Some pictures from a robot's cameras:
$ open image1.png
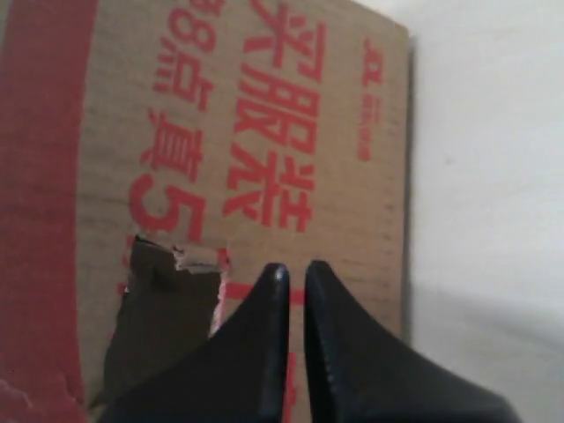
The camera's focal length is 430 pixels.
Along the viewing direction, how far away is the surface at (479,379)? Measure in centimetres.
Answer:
15.7 centimeters
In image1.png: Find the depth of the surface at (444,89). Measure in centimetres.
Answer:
19.7 centimeters
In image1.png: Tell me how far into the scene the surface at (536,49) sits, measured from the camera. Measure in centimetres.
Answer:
16.4 centimeters
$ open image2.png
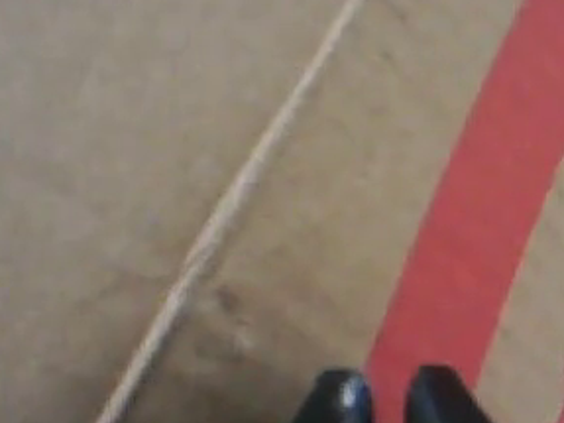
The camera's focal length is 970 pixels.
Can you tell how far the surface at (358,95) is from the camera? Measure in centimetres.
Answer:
12.6 centimeters
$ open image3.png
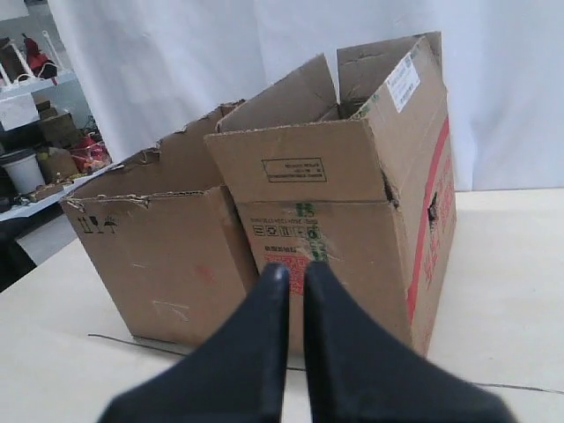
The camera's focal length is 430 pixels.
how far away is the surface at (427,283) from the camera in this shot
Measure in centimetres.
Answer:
40.7 centimeters
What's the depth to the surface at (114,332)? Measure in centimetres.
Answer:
55.4 centimeters
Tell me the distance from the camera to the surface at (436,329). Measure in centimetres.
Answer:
43.1 centimeters
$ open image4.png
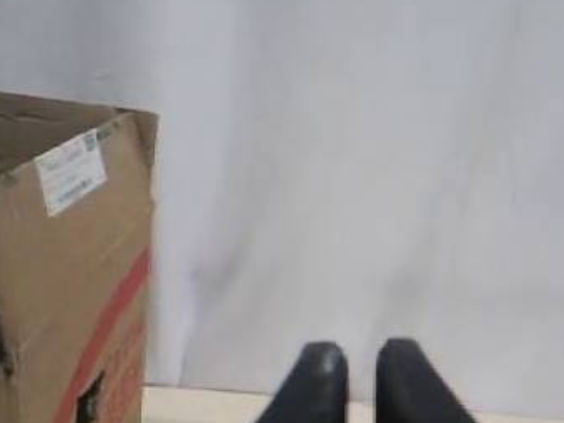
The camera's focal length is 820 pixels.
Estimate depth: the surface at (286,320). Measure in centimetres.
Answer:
70.7 centimeters
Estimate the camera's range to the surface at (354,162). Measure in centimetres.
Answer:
67.1 centimeters
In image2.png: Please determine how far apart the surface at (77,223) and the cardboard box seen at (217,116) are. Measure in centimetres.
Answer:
2.1 centimeters
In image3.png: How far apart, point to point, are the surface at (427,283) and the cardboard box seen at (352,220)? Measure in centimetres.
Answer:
12.9 centimeters
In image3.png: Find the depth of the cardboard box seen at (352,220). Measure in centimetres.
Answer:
32.9 centimeters
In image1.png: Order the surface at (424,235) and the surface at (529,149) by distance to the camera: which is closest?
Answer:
the surface at (529,149)
